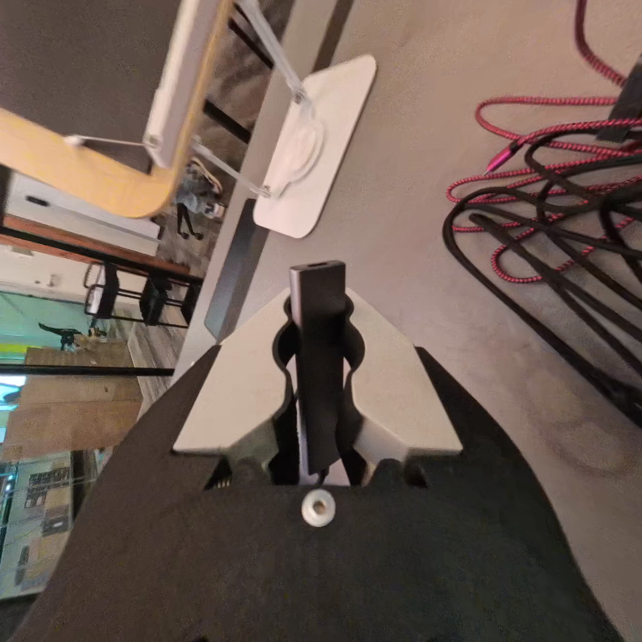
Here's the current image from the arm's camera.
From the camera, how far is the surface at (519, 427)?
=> Roughly 17.5 centimeters from the viewpoint.
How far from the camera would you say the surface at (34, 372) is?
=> Estimated at 128.3 centimeters.
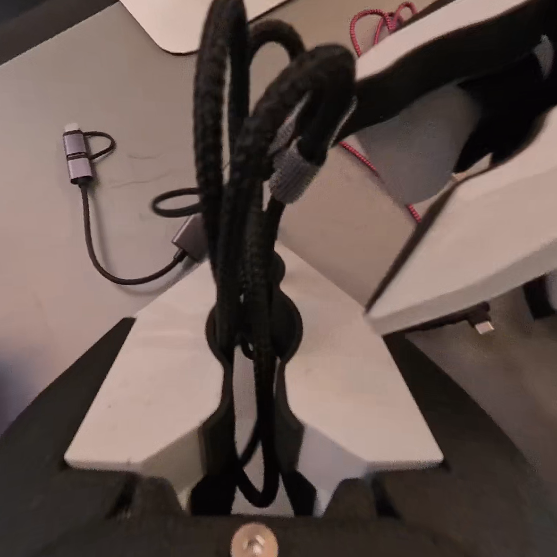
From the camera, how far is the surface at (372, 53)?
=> Roughly 12.3 centimeters from the viewpoint.
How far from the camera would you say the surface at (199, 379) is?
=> Estimated at 7.7 centimeters.
